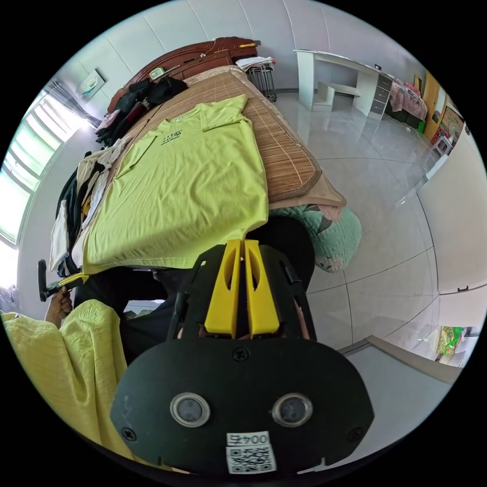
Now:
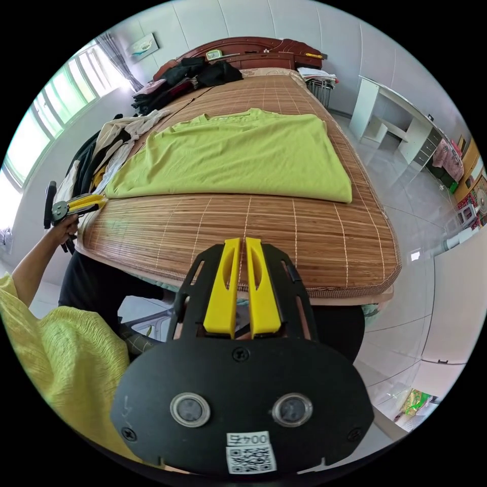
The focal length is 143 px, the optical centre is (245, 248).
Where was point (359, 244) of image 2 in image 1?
[269, 171]
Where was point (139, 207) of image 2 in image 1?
[125, 213]
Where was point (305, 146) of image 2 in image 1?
[231, 130]
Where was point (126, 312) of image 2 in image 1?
hidden
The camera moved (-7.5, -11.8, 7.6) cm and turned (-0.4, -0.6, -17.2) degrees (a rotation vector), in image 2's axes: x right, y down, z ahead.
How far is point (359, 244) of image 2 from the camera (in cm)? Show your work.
In image 1: (269, 171)
Lens distortion: too large to triangulate
Depth by eye ≈ 16.6 cm
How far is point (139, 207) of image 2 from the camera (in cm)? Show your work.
In image 1: (125, 213)
Lens distortion: too large to triangulate
Depth by eye ≈ 26.0 cm
